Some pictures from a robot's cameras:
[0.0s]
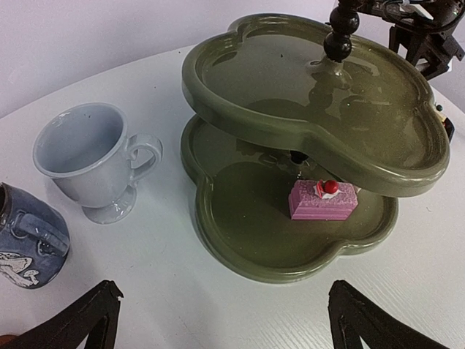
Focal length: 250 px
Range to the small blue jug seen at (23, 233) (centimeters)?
approximately 14.7 cm

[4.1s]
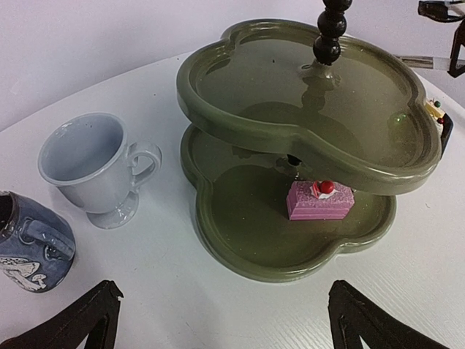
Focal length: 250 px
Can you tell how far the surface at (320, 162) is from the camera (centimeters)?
approximately 14.2 cm

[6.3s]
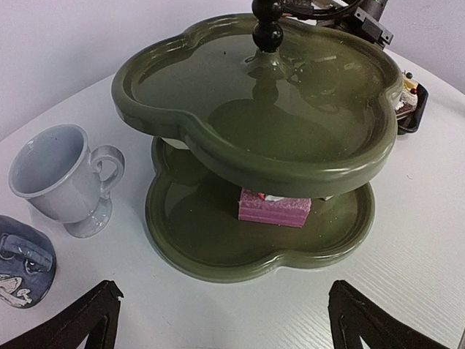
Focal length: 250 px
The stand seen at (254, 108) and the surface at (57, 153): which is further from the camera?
the surface at (57, 153)

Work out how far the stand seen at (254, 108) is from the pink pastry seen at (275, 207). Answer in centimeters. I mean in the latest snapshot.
approximately 9.8 cm

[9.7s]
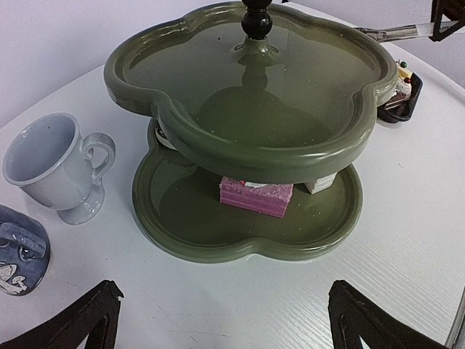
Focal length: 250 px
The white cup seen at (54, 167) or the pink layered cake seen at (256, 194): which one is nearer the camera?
the white cup

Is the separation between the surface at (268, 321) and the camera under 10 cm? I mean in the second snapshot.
no

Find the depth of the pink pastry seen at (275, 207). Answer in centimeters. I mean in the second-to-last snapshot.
approximately 22.1 cm

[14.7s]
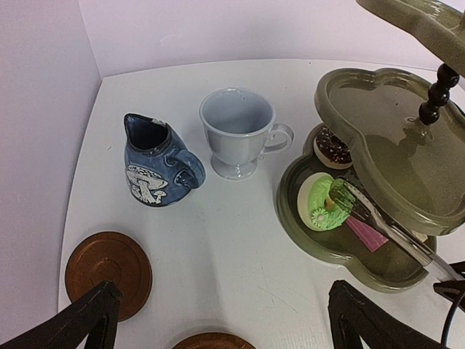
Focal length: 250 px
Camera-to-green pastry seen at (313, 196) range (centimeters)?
approximately 26.0 cm

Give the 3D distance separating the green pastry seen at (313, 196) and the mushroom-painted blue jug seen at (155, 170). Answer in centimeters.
approximately 17.3 cm

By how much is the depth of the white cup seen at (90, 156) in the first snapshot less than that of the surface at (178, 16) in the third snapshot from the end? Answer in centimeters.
27.2 cm

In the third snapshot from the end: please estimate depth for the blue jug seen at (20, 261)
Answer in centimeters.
approximately 15.7 cm

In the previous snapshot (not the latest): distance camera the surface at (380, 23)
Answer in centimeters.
approximately 60.5 cm

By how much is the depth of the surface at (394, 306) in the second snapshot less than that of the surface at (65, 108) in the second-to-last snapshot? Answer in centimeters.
15.2 cm

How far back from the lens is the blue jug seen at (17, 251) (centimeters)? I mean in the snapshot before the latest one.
approximately 16.3 cm

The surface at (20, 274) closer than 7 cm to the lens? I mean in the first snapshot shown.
no

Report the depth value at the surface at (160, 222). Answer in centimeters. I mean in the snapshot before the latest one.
approximately 23.5 cm

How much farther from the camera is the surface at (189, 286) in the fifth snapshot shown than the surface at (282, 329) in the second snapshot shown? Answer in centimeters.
6.2 cm

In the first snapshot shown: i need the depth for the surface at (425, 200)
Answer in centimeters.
approximately 28.7 cm

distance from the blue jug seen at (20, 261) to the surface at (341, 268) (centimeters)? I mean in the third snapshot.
approximately 30.2 cm

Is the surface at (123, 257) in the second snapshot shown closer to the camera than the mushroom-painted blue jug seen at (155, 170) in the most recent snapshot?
yes

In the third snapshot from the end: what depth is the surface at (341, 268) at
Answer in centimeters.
approximately 21.6 cm

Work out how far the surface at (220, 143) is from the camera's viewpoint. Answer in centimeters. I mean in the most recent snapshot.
approximately 27.3 cm

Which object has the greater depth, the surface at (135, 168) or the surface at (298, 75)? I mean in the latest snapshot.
the surface at (298, 75)

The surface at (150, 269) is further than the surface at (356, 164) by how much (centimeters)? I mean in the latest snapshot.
approximately 6.5 cm

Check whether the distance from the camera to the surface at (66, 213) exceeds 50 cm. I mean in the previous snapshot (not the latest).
no

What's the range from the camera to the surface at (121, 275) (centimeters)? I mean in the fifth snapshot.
approximately 24.5 cm

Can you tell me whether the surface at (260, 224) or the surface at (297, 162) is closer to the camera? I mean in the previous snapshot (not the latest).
the surface at (297, 162)

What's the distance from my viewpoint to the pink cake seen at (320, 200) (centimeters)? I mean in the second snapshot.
approximately 23.6 cm

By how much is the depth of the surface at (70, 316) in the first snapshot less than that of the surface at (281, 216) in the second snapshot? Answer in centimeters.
19.9 cm

